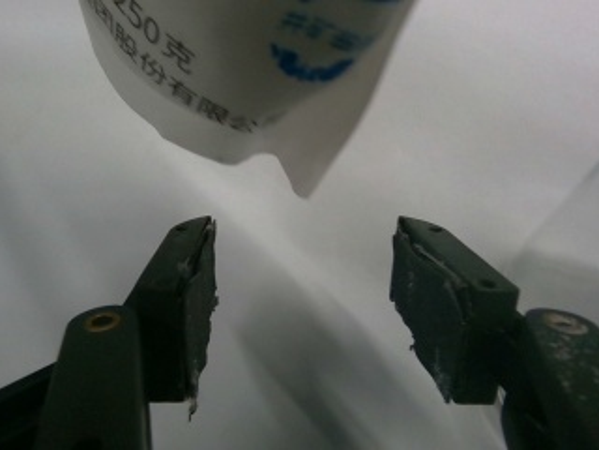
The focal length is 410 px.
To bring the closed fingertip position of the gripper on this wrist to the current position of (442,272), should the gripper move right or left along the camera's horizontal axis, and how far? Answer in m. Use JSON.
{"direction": "right", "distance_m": 0.027}

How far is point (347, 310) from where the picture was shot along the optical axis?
130mm

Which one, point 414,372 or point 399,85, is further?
point 399,85

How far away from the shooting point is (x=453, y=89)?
21.0 cm

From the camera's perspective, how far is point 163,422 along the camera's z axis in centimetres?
10.5

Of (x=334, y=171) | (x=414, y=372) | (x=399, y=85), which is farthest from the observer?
(x=399, y=85)

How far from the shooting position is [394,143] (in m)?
0.18

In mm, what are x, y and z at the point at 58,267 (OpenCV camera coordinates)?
(-80, 14, 129)

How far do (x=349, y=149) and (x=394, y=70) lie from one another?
0.226 feet

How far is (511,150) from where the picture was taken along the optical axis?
0.18 meters

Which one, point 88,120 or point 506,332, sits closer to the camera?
point 506,332

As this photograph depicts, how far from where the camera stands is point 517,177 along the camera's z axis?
0.571ft

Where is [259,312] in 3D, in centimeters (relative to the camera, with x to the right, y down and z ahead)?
(-1.3, 2.7, 12.7)

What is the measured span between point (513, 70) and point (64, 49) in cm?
24.0

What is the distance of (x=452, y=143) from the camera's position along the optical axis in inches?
7.26

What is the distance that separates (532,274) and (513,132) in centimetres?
7.8

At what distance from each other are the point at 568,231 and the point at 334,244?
0.09 m

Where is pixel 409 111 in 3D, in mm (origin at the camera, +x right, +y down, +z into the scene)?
(51, -53, 196)

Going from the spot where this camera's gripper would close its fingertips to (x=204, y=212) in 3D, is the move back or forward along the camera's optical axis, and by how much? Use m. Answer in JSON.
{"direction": "forward", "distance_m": 0.037}

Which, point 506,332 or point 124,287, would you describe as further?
point 124,287

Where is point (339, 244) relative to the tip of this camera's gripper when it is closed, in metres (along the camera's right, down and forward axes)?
(0.014, 0.001, 0.033)

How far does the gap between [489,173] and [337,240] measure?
2.96 inches

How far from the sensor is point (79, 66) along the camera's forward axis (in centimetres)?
19.9

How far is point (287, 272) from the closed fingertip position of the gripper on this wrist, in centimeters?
2.7

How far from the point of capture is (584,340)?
6.4 centimetres

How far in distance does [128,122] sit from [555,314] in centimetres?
17.0

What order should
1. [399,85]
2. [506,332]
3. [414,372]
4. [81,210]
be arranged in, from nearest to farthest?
[506,332]
[414,372]
[81,210]
[399,85]
